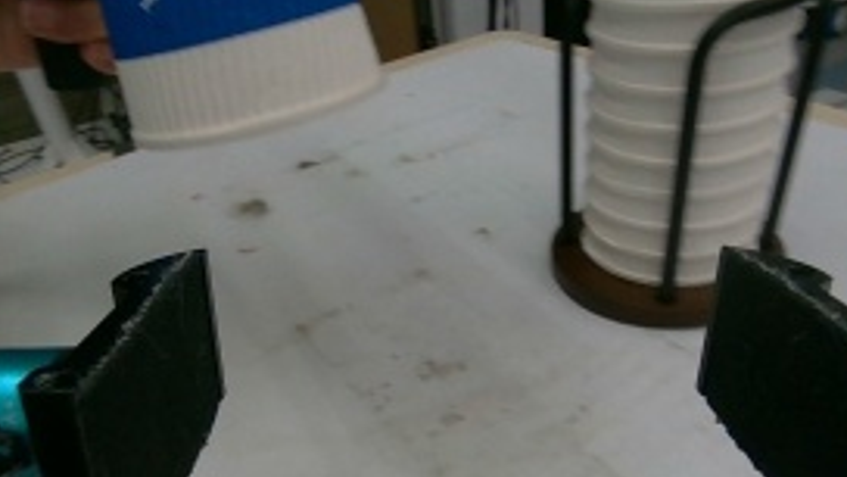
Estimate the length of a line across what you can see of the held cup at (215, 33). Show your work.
Physical span: about 6.6 cm
Edges: (116, 54), (360, 5)
Apparent span = sqrt((360 - 116)^2 + (54 - 5)^2) = 249 px
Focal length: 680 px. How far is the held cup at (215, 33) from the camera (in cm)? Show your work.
Distance = focal length * physical span / apparent span = 680 * 6.6 / 249 = 18.0 cm
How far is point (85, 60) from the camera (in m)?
0.25
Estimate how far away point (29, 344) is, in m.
0.35
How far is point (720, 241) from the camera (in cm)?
28.3
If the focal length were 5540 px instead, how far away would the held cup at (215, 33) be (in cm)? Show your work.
Distance = focal length * physical span / apparent span = 5540 * 6.6 / 249 = 146.8 cm
